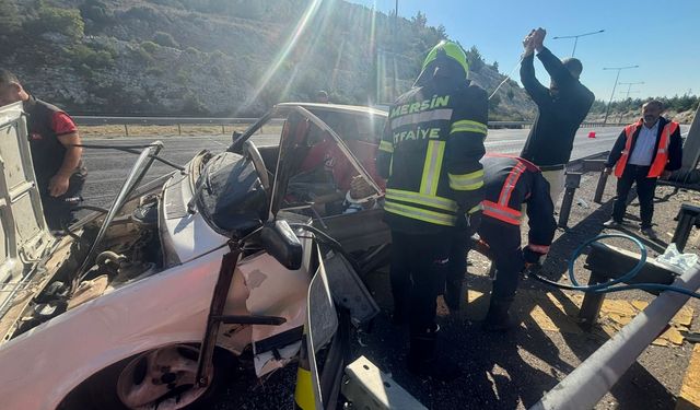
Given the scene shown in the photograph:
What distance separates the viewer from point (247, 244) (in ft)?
5.43

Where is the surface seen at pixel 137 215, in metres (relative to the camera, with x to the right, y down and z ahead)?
(-1.38, 0.07, 2.28)

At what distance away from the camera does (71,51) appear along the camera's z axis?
27766 millimetres

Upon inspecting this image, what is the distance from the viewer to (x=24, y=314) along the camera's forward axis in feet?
5.38

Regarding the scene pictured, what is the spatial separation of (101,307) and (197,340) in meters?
0.43

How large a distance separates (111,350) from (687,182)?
32.2 feet

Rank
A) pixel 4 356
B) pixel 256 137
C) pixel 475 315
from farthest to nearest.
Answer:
pixel 256 137, pixel 475 315, pixel 4 356

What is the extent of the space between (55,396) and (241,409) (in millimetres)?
905

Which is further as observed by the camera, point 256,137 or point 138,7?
point 138,7

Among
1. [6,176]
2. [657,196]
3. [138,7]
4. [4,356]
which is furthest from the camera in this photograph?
[138,7]

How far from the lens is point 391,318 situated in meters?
2.90

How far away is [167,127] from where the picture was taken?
17.9m

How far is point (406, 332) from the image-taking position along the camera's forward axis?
2.74 m

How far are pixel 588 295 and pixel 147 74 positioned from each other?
36.4 meters

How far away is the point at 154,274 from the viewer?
1.59m

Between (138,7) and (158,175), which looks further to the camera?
(138,7)

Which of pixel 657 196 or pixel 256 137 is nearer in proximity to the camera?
pixel 657 196

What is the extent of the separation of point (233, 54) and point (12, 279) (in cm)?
4910

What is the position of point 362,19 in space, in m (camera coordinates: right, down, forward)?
(2.77, -40.88, 77.31)

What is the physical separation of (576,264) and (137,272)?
13.8 feet

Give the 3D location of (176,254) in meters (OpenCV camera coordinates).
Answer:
(-0.85, 0.24, 1.71)

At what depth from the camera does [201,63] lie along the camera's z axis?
35219 mm

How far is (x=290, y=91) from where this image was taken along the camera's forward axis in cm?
3791
